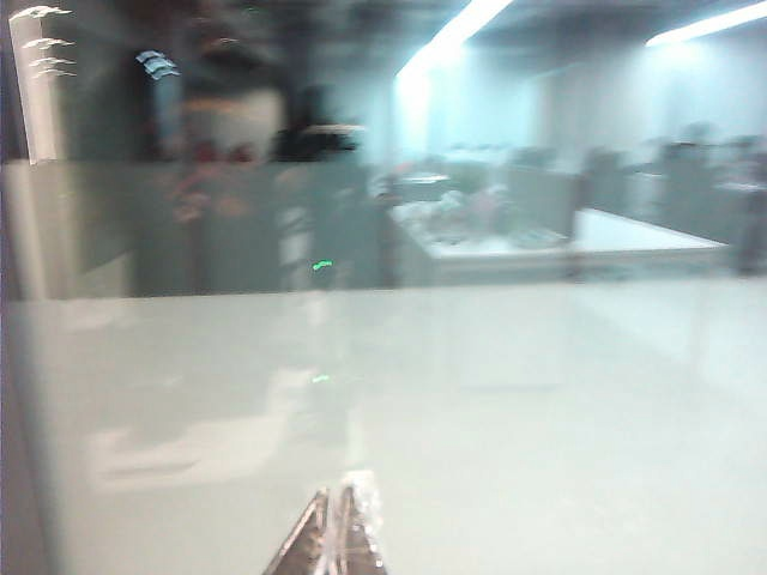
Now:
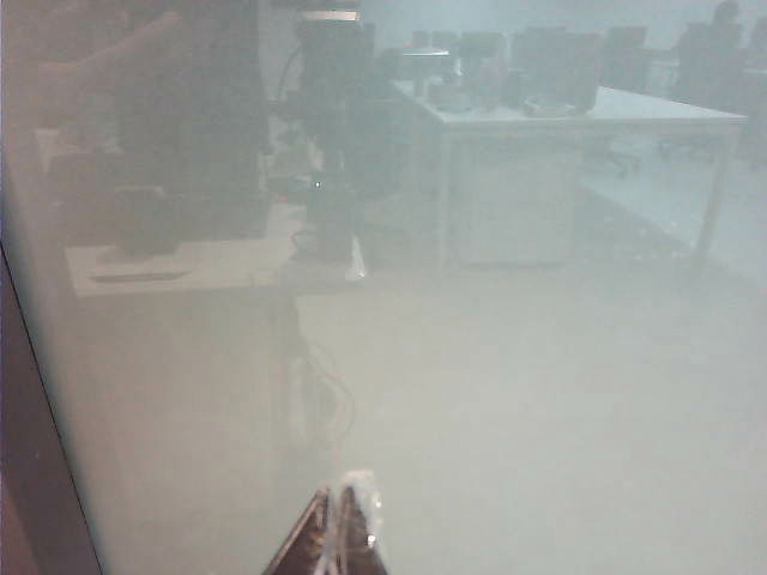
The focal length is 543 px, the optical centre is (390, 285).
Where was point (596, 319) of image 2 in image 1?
out of view
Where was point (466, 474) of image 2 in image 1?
out of view
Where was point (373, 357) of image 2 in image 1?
out of view
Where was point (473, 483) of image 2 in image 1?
out of view
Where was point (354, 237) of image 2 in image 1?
hidden
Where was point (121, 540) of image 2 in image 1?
out of view
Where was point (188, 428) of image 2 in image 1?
out of view
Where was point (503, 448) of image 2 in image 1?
out of view
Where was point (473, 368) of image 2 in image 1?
out of view
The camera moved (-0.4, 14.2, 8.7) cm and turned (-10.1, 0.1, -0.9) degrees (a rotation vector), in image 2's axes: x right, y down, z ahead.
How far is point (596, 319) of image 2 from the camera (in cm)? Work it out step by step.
Match in image 1: out of view, so can't triangulate
Depth by eye: about 36.4 cm
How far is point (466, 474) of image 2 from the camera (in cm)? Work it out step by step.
Match in image 1: out of view, so can't triangulate
Depth by eye: about 41.0 cm
